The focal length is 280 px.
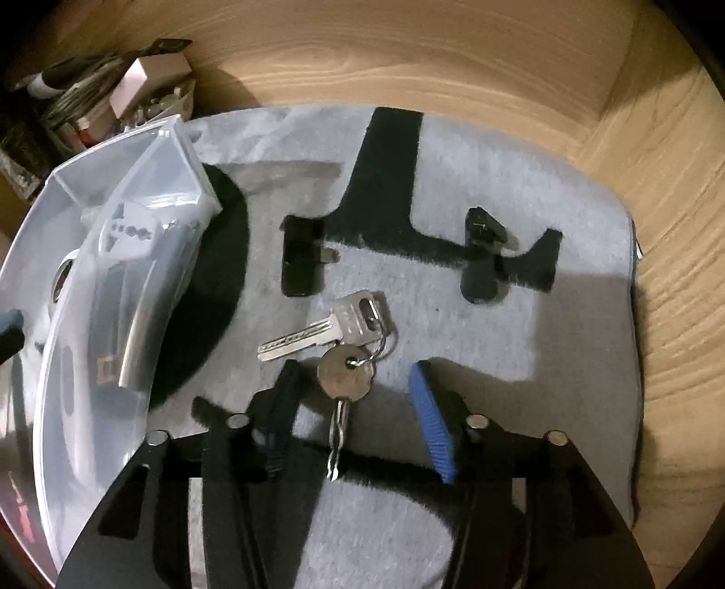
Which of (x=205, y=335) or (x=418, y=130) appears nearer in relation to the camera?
(x=205, y=335)

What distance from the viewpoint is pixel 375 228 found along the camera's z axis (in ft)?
0.504

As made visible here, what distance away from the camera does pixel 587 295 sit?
0.433ft

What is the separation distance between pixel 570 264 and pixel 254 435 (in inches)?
7.66

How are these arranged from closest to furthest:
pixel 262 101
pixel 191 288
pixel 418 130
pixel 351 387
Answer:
pixel 351 387 → pixel 191 288 → pixel 418 130 → pixel 262 101

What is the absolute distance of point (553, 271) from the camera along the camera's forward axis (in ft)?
0.459

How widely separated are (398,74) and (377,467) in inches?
12.08

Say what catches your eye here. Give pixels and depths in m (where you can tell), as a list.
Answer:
- bin [113, 290]
- round-headed key [347, 376]: 0.120 m
- black binder clip [485, 249]: 0.146 m
- small black block [302, 256]: 0.146 m

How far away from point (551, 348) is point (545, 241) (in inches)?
2.86

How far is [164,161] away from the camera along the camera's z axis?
11.6 centimetres

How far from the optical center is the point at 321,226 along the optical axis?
155 millimetres

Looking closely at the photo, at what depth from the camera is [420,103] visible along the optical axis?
0.226m

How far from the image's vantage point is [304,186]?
0.169 metres

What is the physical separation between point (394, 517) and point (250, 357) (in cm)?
9.9

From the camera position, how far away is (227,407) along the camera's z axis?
11.4 cm

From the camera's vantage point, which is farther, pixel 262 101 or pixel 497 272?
pixel 262 101

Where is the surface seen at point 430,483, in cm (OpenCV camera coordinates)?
(3.2, 7.9, 9.8)

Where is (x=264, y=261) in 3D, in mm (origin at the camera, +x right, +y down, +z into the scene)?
(-50, -21, 146)
